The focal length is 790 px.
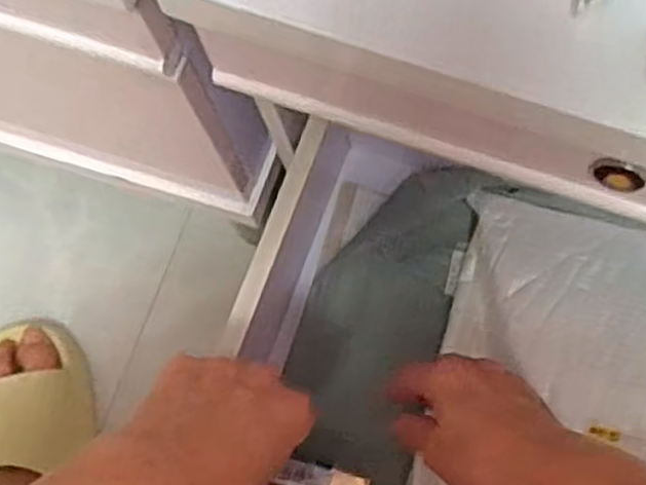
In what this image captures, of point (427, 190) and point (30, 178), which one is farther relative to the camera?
point (30, 178)

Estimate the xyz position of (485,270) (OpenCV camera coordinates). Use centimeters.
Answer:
(10.6, 1.9, 50.2)

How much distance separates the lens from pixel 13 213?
73.5cm

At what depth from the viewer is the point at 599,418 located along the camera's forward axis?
0.442 metres

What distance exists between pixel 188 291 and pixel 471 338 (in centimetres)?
29.2

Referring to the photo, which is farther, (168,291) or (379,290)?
(168,291)

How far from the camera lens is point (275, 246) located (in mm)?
464

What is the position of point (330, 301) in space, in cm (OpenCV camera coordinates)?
(0.7, 3.9, 51.0)

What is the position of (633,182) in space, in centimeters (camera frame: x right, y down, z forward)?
(14.0, -2.7, 34.3)

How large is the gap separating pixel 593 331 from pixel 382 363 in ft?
0.446

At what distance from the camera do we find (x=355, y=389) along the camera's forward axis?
0.504 metres

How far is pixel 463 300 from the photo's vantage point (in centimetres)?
51.4

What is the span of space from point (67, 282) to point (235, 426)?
1.340ft

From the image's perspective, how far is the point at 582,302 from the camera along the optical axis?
0.465 m

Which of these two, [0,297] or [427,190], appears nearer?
[427,190]

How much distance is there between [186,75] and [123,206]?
0.290 metres

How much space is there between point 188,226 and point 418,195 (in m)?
0.259

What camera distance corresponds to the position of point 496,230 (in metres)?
0.499

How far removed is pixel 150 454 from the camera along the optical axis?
0.305 m

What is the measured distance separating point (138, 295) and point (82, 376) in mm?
82

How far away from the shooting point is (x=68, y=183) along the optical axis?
2.403 ft
